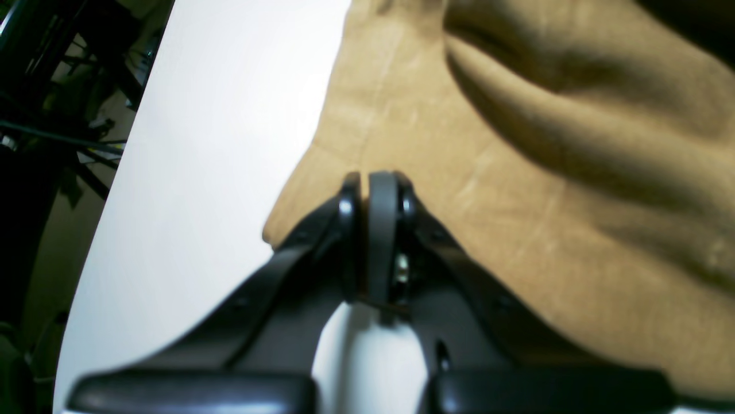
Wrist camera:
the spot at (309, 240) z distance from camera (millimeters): 85
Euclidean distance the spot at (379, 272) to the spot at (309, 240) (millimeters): 27
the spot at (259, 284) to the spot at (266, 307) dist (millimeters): 7
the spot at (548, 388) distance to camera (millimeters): 40
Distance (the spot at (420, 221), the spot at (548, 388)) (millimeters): 59
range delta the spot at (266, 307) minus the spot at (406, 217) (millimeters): -37
